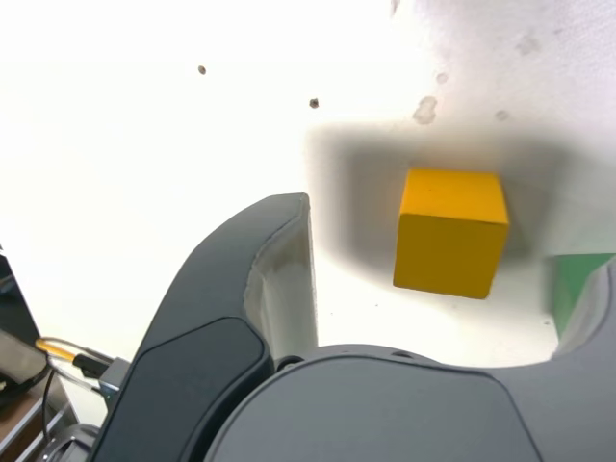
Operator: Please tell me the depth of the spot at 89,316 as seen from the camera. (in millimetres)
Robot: 368 millimetres
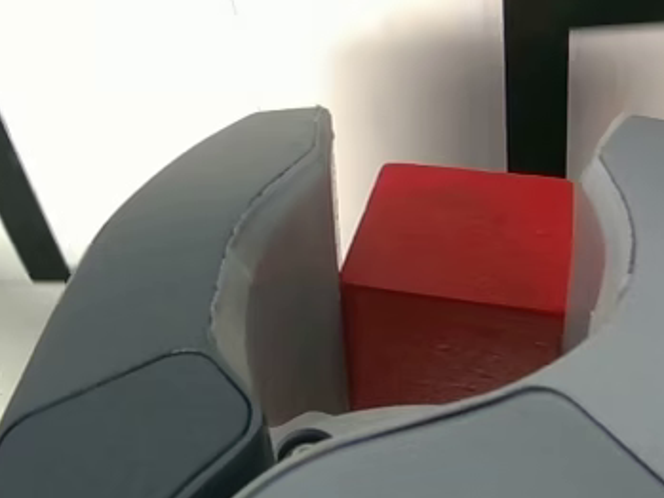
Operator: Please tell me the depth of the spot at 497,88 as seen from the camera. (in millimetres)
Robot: 217 millimetres
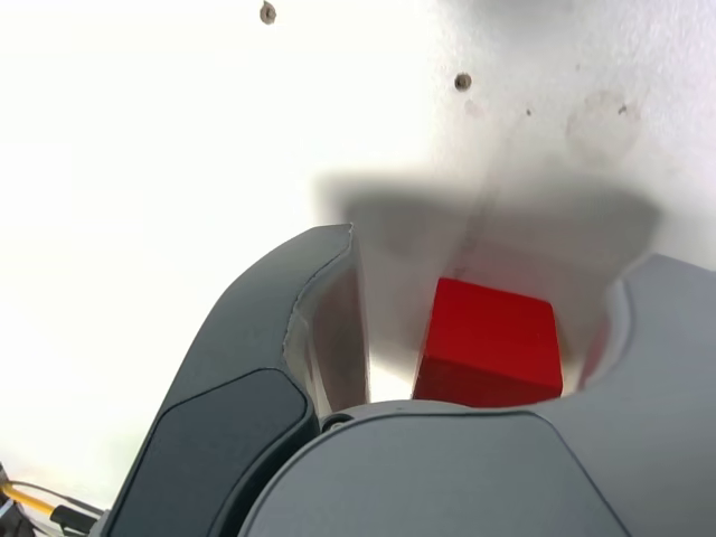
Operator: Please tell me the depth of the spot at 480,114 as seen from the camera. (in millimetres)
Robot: 123 millimetres
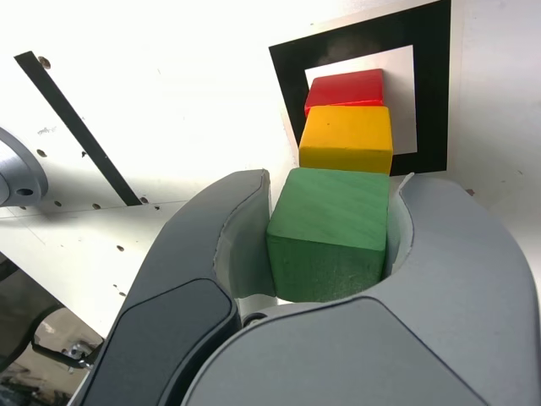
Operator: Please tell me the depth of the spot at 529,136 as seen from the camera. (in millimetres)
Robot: 196 millimetres
